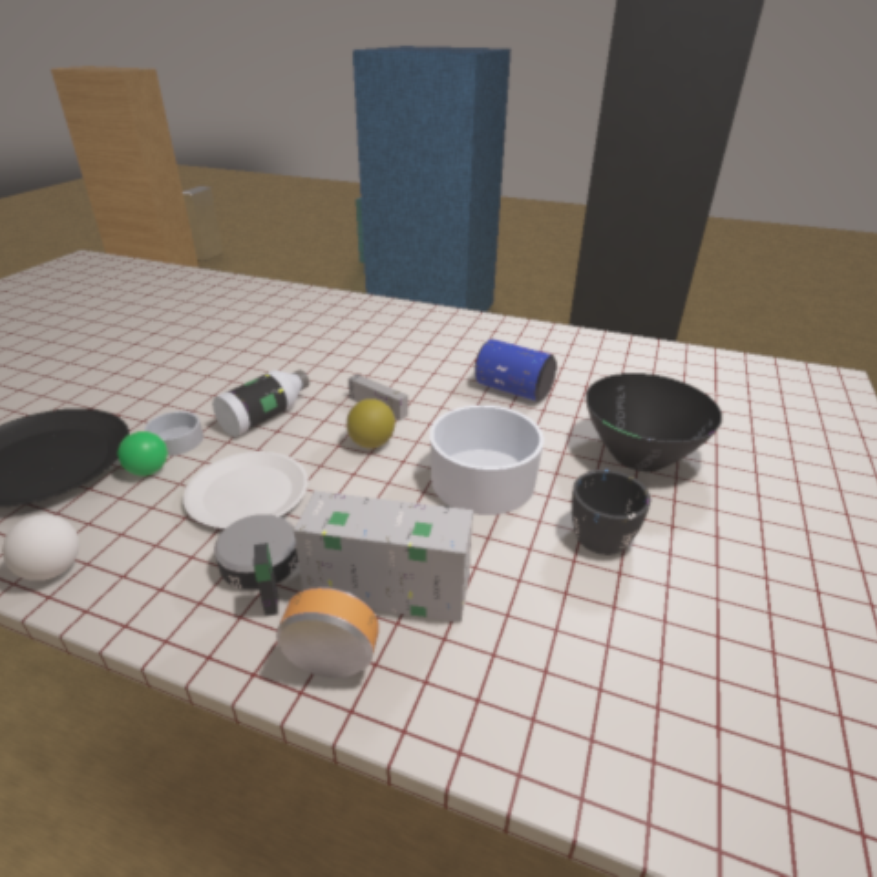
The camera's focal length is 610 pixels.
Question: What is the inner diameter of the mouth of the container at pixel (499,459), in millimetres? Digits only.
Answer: 128

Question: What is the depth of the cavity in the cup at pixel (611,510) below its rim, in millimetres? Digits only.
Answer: 61

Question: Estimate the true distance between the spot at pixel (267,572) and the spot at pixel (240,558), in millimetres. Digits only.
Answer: 65

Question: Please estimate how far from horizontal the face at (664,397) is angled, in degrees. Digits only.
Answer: 63

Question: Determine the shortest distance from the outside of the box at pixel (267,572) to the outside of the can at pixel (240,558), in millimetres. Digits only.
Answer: 7

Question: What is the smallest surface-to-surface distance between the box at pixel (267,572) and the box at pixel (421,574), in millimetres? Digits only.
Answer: 26

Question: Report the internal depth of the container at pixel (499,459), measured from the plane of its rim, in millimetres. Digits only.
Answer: 67

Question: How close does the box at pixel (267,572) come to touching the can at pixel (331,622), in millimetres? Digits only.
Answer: 40

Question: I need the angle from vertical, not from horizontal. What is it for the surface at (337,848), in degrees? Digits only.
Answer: 90

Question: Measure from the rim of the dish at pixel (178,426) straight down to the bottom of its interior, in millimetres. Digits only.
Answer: 24

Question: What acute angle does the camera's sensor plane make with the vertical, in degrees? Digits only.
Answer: 35

